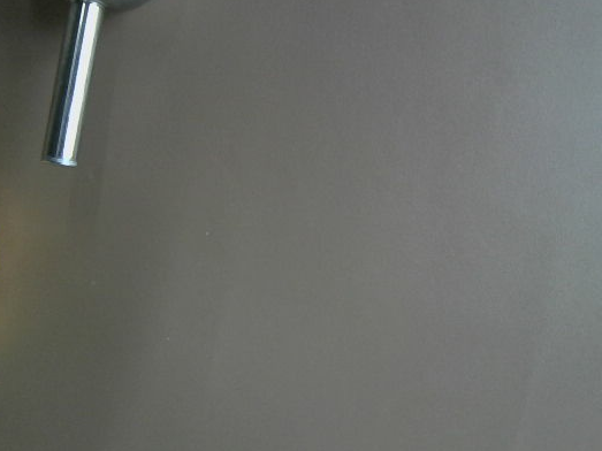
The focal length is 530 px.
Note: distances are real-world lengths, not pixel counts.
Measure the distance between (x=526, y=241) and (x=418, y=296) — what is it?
3.35 inches

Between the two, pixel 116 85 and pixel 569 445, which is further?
pixel 569 445

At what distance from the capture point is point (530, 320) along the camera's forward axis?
37.4 cm

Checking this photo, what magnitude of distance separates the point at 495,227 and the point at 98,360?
0.941ft

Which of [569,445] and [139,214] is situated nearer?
[139,214]

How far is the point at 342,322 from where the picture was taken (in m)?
0.371

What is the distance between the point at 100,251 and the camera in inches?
14.23

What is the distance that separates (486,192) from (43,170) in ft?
0.979

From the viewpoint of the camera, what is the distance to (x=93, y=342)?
1.207ft

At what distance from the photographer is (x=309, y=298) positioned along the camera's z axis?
36.8 centimetres

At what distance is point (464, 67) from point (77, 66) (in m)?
0.243

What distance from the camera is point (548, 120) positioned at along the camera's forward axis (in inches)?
14.15

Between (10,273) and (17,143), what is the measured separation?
8.6 centimetres

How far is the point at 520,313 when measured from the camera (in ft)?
1.225

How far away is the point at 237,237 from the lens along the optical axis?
363mm

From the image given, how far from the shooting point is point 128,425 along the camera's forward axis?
0.374m

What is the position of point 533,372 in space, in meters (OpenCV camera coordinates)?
(0.166, 0.104, 0.378)

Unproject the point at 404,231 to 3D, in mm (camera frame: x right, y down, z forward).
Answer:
(71, 4, 365)

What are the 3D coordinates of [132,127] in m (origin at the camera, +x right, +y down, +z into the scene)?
(-0.111, -0.065, 0.353)

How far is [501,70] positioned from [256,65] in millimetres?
166
